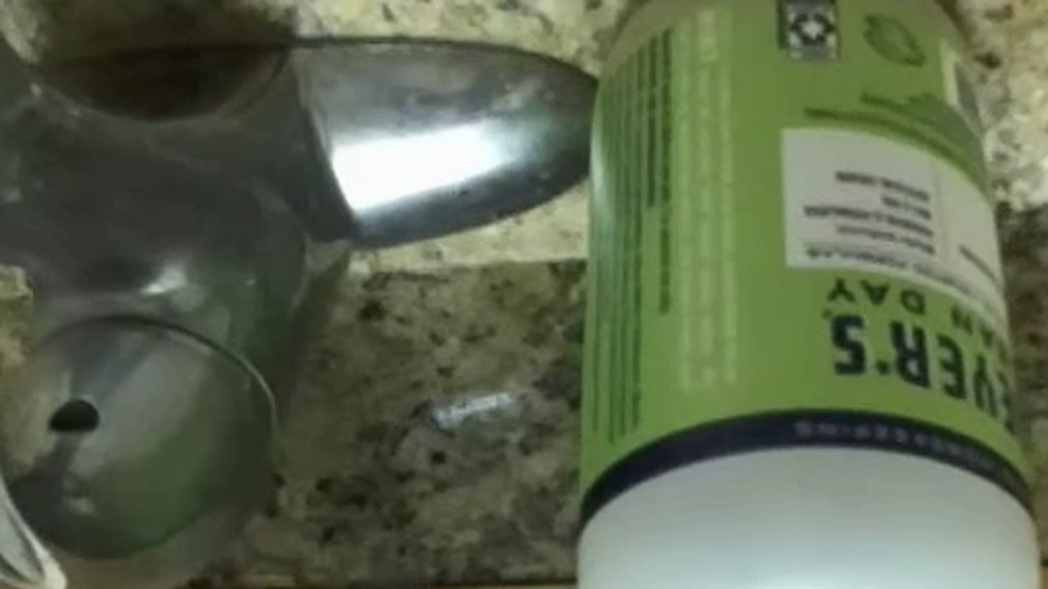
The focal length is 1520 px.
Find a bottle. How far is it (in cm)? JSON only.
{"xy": [805, 472], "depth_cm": 20.6}
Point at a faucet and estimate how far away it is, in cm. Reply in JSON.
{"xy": [172, 176], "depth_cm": 25.1}
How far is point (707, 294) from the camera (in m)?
0.225
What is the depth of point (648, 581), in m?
0.217
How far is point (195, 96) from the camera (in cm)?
28.5
